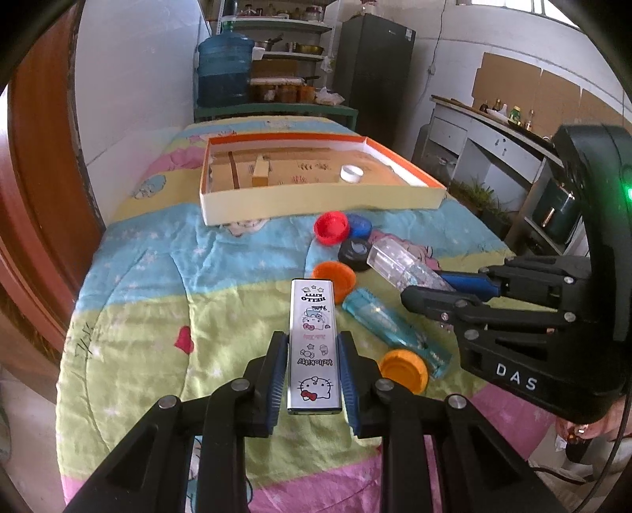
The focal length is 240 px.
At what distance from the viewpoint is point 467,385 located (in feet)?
0.412

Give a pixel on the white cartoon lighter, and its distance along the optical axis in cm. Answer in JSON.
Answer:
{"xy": [313, 347], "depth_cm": 11.6}

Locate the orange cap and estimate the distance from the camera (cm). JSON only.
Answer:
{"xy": [403, 374], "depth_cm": 12.7}

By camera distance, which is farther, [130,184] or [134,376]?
[130,184]

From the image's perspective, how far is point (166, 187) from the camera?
261 millimetres

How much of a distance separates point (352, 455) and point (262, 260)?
147 mm

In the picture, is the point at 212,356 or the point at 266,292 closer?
the point at 212,356

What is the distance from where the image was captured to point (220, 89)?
807 mm

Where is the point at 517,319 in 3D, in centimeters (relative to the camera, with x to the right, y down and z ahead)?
(9.3, 2.0, 8.0)

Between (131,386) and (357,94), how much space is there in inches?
91.68

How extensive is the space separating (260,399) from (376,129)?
2483 mm

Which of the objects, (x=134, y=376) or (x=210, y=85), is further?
(x=210, y=85)

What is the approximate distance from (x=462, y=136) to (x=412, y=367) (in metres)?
1.498

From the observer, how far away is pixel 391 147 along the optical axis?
2198 mm

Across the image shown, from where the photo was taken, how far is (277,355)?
0.098 metres

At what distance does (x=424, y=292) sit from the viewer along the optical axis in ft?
0.453

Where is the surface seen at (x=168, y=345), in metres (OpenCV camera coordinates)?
(-0.087, 0.043, 0.124)

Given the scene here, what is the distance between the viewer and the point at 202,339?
13.1cm

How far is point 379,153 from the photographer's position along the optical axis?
0.393m
